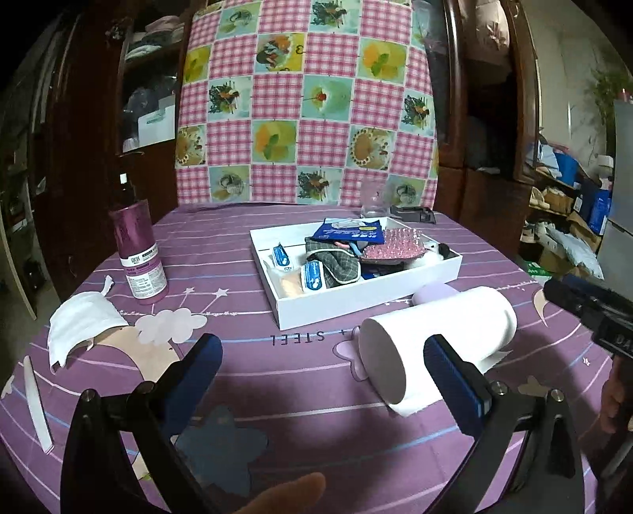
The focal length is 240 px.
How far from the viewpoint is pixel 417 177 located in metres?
0.623

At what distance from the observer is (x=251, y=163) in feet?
1.915

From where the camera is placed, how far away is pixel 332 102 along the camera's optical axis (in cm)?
49.0

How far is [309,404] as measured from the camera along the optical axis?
6.44 inches

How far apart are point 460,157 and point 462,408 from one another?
30.57 inches

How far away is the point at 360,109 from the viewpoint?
499 millimetres

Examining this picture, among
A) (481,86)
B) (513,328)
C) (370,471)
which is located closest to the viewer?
(370,471)

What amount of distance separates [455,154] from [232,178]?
0.665 metres

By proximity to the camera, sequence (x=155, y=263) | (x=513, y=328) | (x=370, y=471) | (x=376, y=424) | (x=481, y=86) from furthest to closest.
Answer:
(x=481, y=86) → (x=155, y=263) → (x=513, y=328) → (x=376, y=424) → (x=370, y=471)

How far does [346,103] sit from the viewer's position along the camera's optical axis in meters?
0.490

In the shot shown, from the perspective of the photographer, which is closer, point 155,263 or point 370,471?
point 370,471

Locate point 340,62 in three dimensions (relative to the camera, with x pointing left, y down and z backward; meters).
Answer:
(-0.043, -0.481, -0.425)

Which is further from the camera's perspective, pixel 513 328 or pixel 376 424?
pixel 513 328

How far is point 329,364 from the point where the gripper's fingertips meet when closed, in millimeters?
87

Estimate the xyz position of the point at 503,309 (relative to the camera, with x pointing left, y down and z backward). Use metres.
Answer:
(-0.168, 0.041, -0.176)

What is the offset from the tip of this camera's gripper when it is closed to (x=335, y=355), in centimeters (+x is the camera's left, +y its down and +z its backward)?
(-1.2, 4.7, -7.9)

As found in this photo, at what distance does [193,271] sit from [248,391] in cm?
23.3

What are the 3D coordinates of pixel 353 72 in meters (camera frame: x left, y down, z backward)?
(-0.075, -0.458, -0.440)

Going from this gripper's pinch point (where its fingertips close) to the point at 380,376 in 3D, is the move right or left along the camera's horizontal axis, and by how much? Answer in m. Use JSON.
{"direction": "right", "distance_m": 0.045}

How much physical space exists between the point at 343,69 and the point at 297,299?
21.42 inches

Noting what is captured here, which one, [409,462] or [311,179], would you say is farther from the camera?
[311,179]

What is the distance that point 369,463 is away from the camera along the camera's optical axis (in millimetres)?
119

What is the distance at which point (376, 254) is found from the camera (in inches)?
11.55

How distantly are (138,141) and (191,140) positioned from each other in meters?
0.265

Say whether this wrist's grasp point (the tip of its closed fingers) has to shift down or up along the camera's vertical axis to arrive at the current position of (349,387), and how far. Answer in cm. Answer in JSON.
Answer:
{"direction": "down", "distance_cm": 6.4}

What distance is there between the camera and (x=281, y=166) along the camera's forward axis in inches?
23.33

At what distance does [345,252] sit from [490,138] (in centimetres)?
68.5
